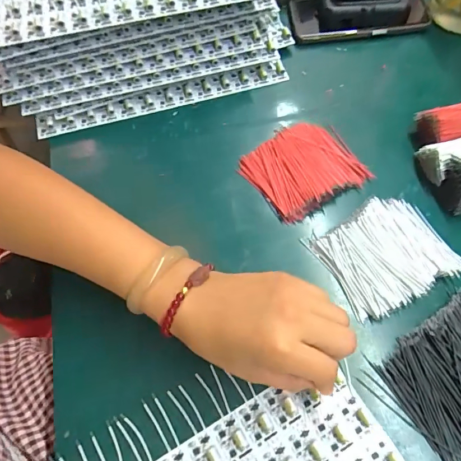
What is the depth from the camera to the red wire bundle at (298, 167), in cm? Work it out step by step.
Edges: (264, 197), (343, 142)
Actual span parallel to the image plane ≈ 9.7 cm
Apparent span = √((343 − 264)² + (197 − 142)²) = 96 px
Focal length ≈ 380 px
Distance = focal length × actual span / apparent span = 380 × 9.7 / 96 = 38.4 cm
